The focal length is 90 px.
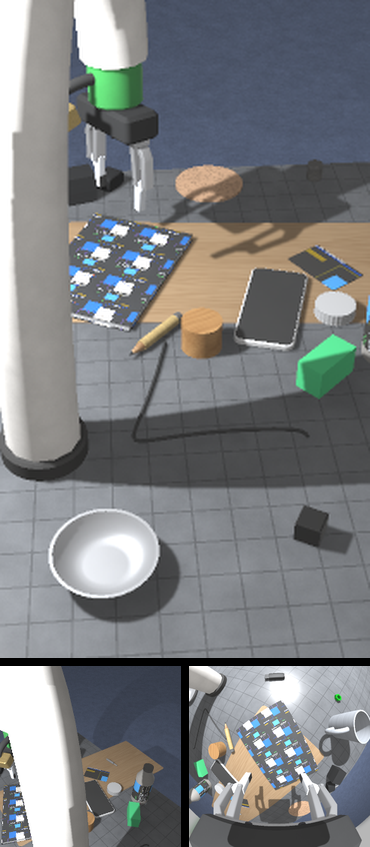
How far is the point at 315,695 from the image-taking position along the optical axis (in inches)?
6.84

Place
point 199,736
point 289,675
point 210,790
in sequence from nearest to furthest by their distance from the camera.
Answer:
1. point 289,675
2. point 199,736
3. point 210,790

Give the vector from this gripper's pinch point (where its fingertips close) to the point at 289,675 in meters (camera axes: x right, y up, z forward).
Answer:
(0.035, 0.251, 0.030)

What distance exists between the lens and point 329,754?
0.716 ft

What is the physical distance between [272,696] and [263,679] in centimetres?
6.6

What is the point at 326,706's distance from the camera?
18.1 cm

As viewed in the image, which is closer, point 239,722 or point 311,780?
point 239,722

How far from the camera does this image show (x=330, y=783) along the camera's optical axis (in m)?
0.23

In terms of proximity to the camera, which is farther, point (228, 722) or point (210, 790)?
point (210, 790)

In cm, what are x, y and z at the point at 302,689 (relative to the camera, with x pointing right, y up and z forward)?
(6.2, 17.5, 17.2)

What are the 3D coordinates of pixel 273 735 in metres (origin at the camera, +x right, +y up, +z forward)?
(-0.013, 0.051, 0.203)

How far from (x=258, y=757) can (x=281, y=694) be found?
6.91 inches

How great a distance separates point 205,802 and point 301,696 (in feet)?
8.19

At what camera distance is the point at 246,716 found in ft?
0.66

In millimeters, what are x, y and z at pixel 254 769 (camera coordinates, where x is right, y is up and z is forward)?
(-73, -38, 242)

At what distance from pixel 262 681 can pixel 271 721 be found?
12.9 centimetres

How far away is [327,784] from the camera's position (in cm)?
23.0

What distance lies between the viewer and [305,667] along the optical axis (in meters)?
0.14

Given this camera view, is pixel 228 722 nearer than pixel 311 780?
Yes

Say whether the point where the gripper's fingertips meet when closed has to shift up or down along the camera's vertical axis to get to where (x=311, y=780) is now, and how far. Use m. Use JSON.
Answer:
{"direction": "down", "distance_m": 0.045}

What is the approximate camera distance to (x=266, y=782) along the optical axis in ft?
0.83

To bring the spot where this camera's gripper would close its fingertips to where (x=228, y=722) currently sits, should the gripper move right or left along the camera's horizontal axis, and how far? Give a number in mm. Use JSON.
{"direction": "left", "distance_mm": 143}

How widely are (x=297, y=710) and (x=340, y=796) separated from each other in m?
1.43

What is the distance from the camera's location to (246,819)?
0.34 metres

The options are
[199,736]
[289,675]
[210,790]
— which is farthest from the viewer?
[210,790]

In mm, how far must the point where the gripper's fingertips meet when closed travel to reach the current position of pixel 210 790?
390

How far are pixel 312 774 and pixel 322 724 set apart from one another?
0.472 ft
